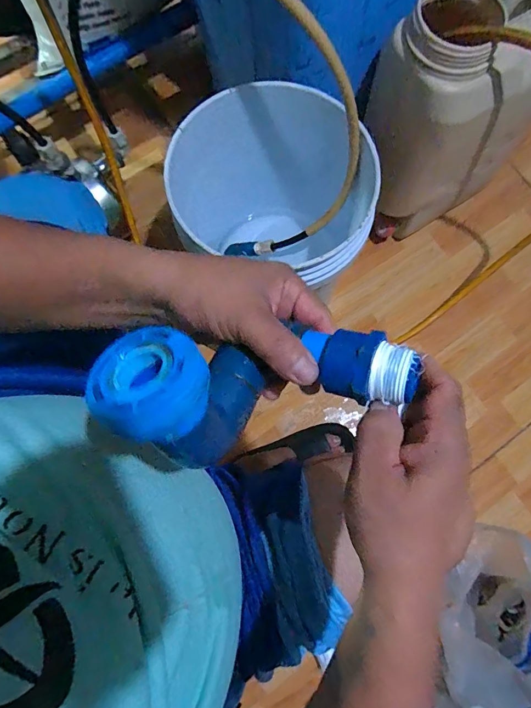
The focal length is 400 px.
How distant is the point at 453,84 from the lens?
511 mm

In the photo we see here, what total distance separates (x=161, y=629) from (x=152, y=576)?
0.101 ft

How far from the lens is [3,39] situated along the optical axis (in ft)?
2.551

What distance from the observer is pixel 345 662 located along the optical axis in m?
0.206

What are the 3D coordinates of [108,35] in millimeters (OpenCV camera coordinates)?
(-264, -542, 725)

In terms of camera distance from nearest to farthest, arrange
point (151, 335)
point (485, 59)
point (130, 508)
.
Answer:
point (151, 335)
point (130, 508)
point (485, 59)

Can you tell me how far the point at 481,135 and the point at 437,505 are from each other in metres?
0.615

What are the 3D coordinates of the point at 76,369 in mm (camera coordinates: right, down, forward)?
(-190, 18, 423)

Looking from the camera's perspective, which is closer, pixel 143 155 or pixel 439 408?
pixel 439 408

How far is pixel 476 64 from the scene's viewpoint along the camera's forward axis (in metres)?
0.487

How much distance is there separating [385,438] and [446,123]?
53.2cm

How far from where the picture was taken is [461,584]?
522 millimetres

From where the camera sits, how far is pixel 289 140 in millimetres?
679

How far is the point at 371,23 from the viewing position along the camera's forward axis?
545mm

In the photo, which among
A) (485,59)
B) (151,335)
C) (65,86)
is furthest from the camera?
(65,86)

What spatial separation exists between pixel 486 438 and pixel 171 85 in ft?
3.499

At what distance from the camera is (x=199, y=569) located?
286 mm

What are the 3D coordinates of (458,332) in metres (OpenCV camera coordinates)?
(0.403, -0.040, 0.793)

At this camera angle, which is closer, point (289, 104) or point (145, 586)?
point (145, 586)

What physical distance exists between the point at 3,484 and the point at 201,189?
0.551 meters

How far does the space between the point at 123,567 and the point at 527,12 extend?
2.676ft

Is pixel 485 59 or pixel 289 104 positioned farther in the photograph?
pixel 289 104

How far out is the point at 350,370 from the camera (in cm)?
22.9
